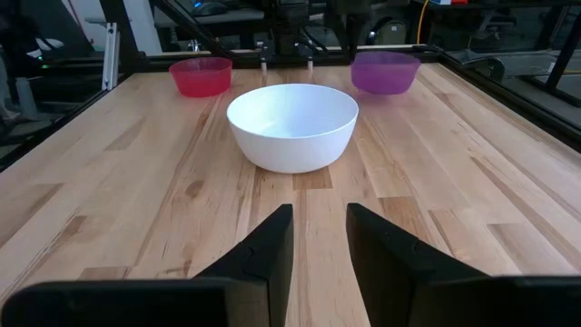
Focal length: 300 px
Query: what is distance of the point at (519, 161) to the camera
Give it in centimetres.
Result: 36.4 centimetres
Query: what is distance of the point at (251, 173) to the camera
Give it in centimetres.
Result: 35.7 centimetres
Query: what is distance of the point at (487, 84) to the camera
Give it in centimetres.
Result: 55.0 centimetres
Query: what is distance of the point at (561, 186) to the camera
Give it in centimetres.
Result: 32.2 centimetres
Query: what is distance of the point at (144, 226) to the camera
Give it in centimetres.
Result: 28.8 centimetres
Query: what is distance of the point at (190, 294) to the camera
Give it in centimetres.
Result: 3.4 centimetres
